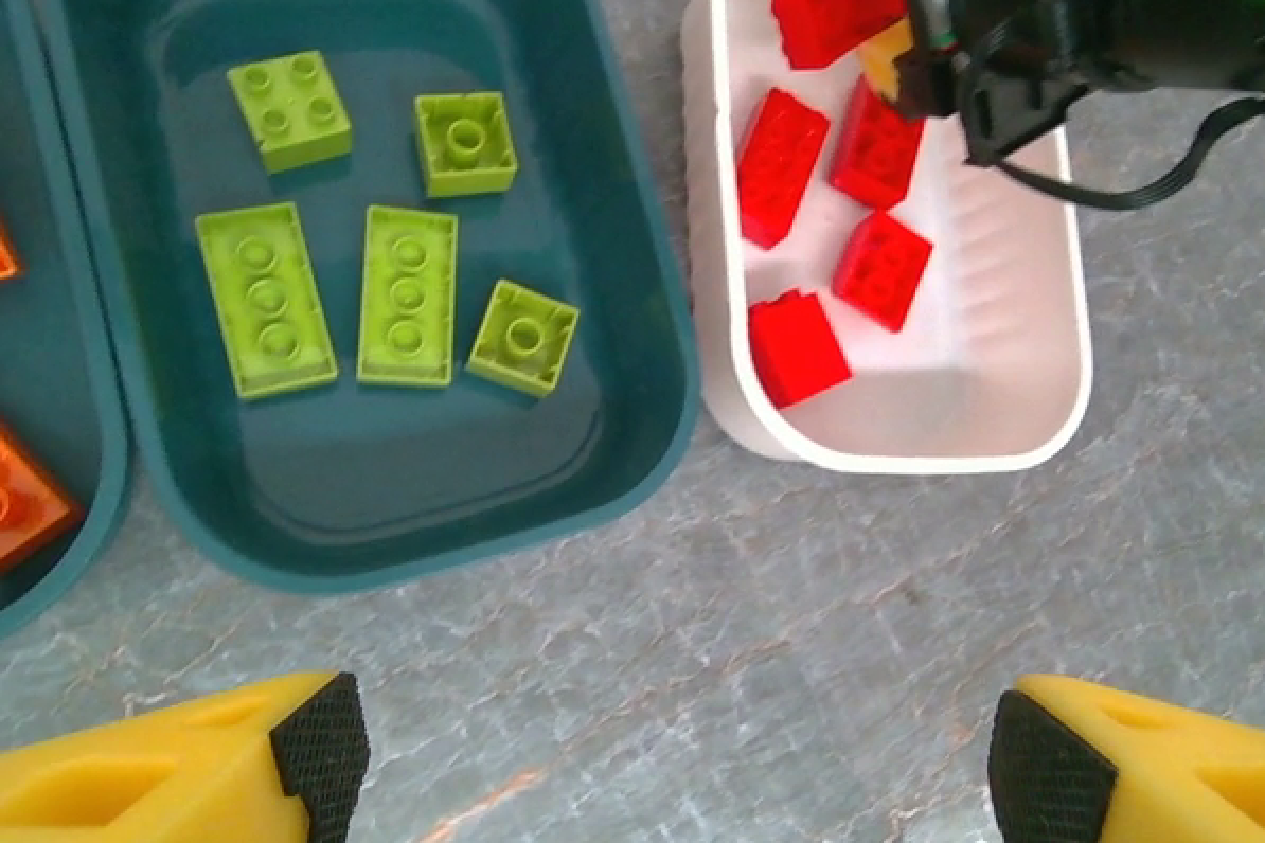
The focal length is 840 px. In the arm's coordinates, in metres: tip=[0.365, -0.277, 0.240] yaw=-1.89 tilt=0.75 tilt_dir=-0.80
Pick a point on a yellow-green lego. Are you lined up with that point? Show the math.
Yellow-green lego: at (276, 337)
Going straight down, the gripper lands at: (440, 622)
Offset right in the picture ≈ -0.060 m
Offset up in the picture ≈ 0.097 m
Picture right, in the arm's axes = (cos(yaw), sin(yaw)) = (cos(-1.89), sin(-1.89)) = (-0.314, -0.949)
Picture up, in the arm's axes = (-sin(yaw), cos(yaw)) = (0.949, -0.314)
Move = offset right * picture right + offset up * picture up = -0.060 * (-0.314, -0.949) + 0.097 * (0.949, -0.314) = (0.111, 0.026) m
New position = tip + move = (0.365, -0.277) + (0.111, 0.026) = (0.476, -0.251) m
Distance to move = sqrt(0.111^2 + 0.026^2) = 0.114 m
Lined up (within 0.02 m)? 0.114 >= 0.02, so no
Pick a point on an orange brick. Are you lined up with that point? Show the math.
Orange brick: at (39, 513)
Going straight down, the gripper lands at: (440, 622)
Offset right in the picture ≈ -0.118 m
Offset up in the picture ≈ 0.036 m
Picture right, in the arm's axes = (cos(yaw), sin(yaw)) = (cos(-1.89), sin(-1.89)) = (-0.314, -0.949)
Picture up, in the arm's axes = (-sin(yaw), cos(yaw)) = (0.949, -0.314)
Move = offset right * picture right + offset up * picture up = -0.118 * (-0.314, -0.949) + 0.036 * (0.949, -0.314) = (0.071, 0.101) m
New position = tip + move = (0.365, -0.277) + (0.071, 0.101) = (0.436, -0.176) m
Distance to move = sqrt(0.071^2 + 0.101^2) = 0.123 m
Lined up (within 0.02 m)? 0.123 >= 0.02, so no
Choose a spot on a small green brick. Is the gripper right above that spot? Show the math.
Small green brick: at (289, 100)
Going straight down, the gripper lands at: (440, 622)
Offset right in the picture ≈ -0.062 m
Offset up in the picture ≈ 0.180 m
Picture right, in the arm's axes = (cos(yaw), sin(yaw)) = (cos(-1.89), sin(-1.89)) = (-0.314, -0.949)
Picture up, in the arm's axes = (-sin(yaw), cos(yaw)) = (0.949, -0.314)
Move = offset right * picture right + offset up * picture up = -0.062 * (-0.314, -0.949) + 0.180 * (0.949, -0.314) = (0.190, 0.002) m
New position = tip + move = (0.365, -0.277) + (0.190, 0.002) = (0.555, -0.275) m
Distance to move = sqrt(0.190^2 + 0.002^2) = 0.190 m
Lined up (within 0.02 m)? 0.190 >= 0.02, so no
